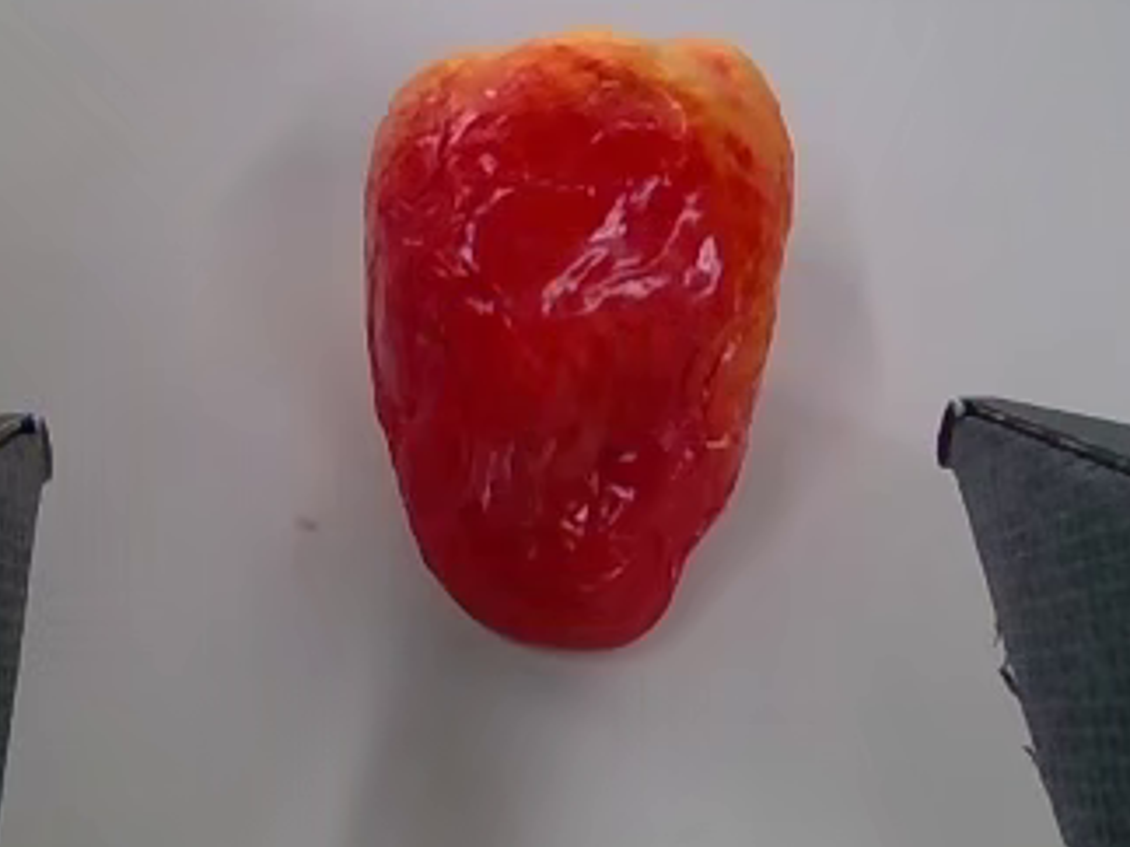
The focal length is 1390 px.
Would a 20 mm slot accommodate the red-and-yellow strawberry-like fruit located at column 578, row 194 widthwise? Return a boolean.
False
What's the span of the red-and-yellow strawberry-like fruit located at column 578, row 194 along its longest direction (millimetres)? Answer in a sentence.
A ruler laid along the red-and-yellow strawberry-like fruit located at column 578, row 194 would read about 72 mm.
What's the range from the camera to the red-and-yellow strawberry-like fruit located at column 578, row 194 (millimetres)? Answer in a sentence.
The red-and-yellow strawberry-like fruit located at column 578, row 194 sits 156 mm from the camera.
